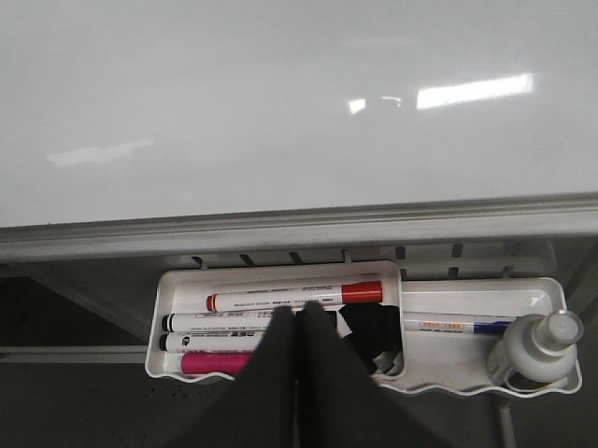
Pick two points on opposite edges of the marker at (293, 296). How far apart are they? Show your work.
True span: about 14.2 cm
Endpoints: (205, 302), (382, 291)
Span in the image = sqrt((382 - 205)^2 + (302 - 291)^2) = 177 px
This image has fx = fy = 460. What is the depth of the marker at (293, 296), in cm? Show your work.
Distance = focal length * true span / span in the image = 460 * 14.2 / 177 = 36.9 cm
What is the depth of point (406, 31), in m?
0.184
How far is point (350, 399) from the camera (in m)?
0.073
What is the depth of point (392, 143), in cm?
19.7
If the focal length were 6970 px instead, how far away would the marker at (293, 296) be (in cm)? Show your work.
Distance = focal length * true span / span in the image = 6970 * 14.2 / 177 = 559.2 cm
